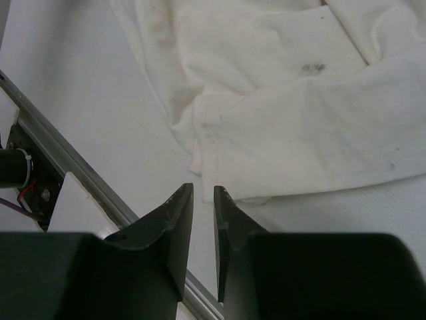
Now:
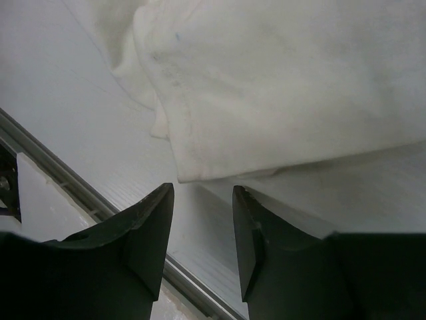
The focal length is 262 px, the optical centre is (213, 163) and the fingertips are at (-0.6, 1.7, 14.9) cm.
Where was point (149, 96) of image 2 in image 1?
[191, 145]
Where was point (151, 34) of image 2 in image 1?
[204, 112]
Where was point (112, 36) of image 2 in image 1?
[177, 108]
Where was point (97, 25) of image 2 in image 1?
[170, 100]
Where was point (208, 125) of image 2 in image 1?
[229, 168]
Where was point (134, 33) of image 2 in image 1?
[193, 109]
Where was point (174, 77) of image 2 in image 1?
[213, 138]
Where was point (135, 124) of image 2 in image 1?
[177, 162]
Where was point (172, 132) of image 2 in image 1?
[203, 170]
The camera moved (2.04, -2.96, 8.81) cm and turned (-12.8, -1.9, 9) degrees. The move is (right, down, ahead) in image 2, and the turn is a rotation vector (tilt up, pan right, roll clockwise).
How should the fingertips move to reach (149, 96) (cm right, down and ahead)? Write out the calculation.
In image 1: (191, 145)
Lens distortion: small
With the camera's turn undone = (191, 145) rotated by (12.8, 1.9, -9) degrees = (192, 88)
Shift in x = 192 - 149 = 43 px
Pixels from centre = 192 - 213 = -21 px
Depth = (focal length * move right - pixels from centre * move ahead) / shift = (262 * 2.04 - (-21) * 8.81) / 43 = (534.48 - (-185.01)) / 43 = 719.49 / 43 = 16.7 cm
Right of the camera = (x - centre x) * depth / focal length = (149 - 213) * 16.7 / 262 = -4.1 cm
Down from the camera = (y - centre y) * depth / focal length = (96 - 163) * 16.7 / 262 = -4.3 cm
From the fingertips = (right, down, depth) - fingertips = (-4.1, -4.3, 16.7) - (-0.6, 1.7, 14.9) = (-3.5, -6.0, 1.8) cm
Between the fingers? no
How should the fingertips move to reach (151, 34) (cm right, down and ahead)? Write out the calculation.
In image 1: (204, 112)
Lens distortion: small
With the camera's turn undone = (204, 112) rotated by (12.8, 1.9, -9) degrees = (199, 49)
Shift in x = 199 - 151 = 48 px
Pixels from centre = 199 - 213 = -14 px
Depth = (focal length * move right - pixels from centre * move ahead) / shift = (262 * 2.04 - (-14) * 8.81) / 48 = (534.48 - (-123.34)) / 48 = 657.82 / 48 = 13.7 cm
Right of the camera ≈ -3.3 cm
Down from the camera ≈ -6.9 cm
From the fingertips = (right, down, depth) - fingertips = (-3.3, -6.9, 13.7) - (-0.6, 1.7, 14.9) = (-2.7, -8.6, -1.2) cm
Between the fingers? no
